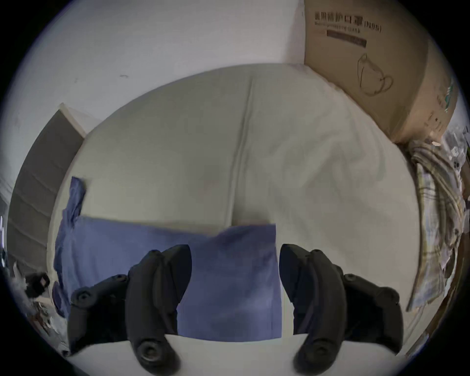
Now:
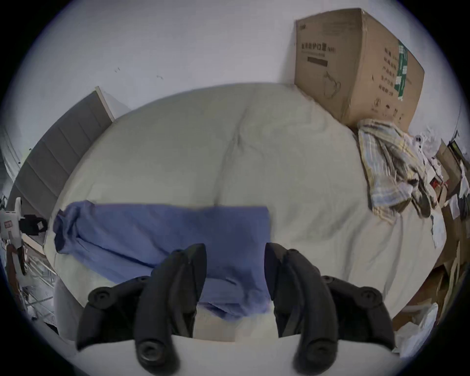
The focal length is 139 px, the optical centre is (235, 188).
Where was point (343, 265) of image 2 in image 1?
out of view
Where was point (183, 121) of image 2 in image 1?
[137, 157]
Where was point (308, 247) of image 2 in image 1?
out of view
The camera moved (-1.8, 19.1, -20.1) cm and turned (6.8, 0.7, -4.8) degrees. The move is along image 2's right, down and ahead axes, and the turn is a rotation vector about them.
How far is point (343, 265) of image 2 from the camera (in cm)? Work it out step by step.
Same point in image 1: out of view, so can't triangulate
Depth: about 15.1 cm
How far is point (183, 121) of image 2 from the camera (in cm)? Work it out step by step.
Same point in image 1: (137, 157)
Lens distortion: too large to triangulate
Depth: about 45.0 cm
